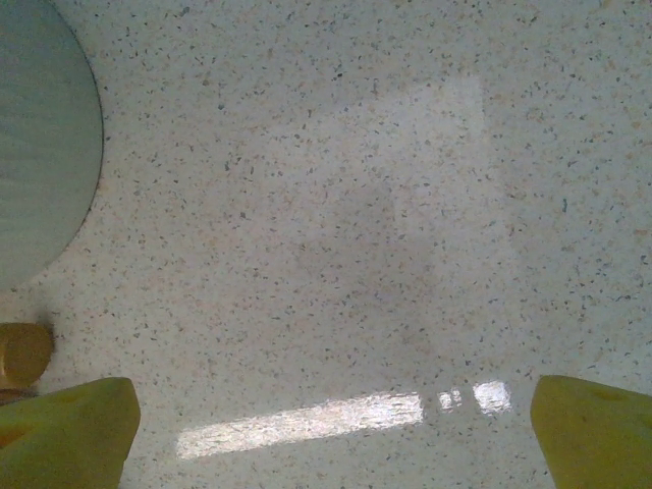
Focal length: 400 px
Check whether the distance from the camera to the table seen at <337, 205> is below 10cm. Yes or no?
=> No.
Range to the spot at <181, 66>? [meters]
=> 0.243m.
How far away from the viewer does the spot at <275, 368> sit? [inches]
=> 10.1in.
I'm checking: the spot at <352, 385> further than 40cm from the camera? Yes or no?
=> No.
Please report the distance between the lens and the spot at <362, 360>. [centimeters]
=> 25.1cm.
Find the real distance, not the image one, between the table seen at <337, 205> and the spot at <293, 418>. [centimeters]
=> 14.1cm.
